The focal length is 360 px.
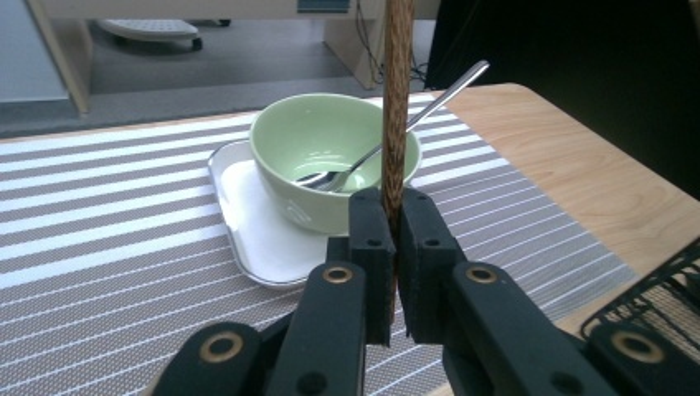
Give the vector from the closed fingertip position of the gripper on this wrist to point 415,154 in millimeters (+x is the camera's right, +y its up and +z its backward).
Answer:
(37, 39, -144)

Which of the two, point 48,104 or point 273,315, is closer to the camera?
point 273,315

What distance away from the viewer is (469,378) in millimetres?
68

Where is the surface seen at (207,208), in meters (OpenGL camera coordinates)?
(-0.111, -0.008, -0.276)

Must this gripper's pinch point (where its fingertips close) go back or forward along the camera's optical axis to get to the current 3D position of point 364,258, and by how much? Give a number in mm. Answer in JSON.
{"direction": "back", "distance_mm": 36}

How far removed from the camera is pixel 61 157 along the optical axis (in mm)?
292

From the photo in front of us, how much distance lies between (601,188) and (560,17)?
877mm

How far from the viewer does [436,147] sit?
38.4 cm

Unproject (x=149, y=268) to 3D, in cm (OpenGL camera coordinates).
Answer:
(-13.2, -4.6, -23.3)

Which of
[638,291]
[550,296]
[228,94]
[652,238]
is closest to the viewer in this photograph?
[638,291]

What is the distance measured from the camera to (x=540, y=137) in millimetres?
435

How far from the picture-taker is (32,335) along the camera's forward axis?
0.639 feet

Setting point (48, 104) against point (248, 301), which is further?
point (48, 104)

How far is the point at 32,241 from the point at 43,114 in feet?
4.287

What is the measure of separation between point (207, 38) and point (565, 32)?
1.608 meters

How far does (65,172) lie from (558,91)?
1.188 m

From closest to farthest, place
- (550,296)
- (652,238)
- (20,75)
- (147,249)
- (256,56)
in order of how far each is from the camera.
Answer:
(147,249) < (550,296) < (652,238) < (20,75) < (256,56)

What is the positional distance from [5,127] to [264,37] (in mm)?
1205

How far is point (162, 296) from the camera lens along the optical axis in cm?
22.1

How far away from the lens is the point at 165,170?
299 millimetres

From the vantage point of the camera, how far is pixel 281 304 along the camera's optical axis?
9.05 inches

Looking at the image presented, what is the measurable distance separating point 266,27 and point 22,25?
1.203 metres

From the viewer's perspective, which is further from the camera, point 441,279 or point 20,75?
point 20,75

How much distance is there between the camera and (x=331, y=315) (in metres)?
0.060

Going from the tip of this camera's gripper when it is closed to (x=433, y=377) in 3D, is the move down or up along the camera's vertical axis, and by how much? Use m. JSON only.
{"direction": "down", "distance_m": 0.099}

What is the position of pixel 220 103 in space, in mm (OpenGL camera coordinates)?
(-521, 380, -1429)

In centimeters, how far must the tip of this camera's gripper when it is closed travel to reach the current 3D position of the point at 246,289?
15.2
